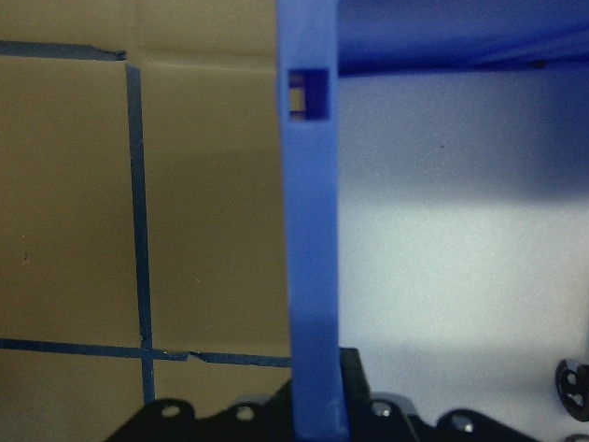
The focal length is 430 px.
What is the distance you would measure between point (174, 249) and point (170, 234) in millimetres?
12

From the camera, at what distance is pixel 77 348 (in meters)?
0.372

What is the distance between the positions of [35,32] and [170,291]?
0.698ft

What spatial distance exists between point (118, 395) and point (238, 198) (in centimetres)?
21.0

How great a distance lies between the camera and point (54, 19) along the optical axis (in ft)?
0.993

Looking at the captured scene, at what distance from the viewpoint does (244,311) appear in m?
0.356

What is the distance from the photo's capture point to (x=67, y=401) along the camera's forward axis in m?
0.386

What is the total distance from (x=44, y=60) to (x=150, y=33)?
81mm

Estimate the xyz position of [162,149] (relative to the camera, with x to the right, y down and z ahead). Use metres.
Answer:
(-0.098, -0.054, 0.324)

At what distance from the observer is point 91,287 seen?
1.163 ft

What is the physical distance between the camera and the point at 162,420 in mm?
105

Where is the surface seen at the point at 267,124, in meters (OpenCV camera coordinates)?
(-0.020, -0.071, 0.317)

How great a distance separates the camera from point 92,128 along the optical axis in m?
0.321

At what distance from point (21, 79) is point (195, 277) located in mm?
193

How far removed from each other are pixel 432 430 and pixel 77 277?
1.064ft

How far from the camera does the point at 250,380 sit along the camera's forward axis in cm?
37.3

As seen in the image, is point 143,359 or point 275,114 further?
point 143,359

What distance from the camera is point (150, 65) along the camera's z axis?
309 mm

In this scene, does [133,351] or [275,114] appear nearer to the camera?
[275,114]

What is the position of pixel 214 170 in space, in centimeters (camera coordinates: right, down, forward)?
(-6.1, -3.8, 32.7)
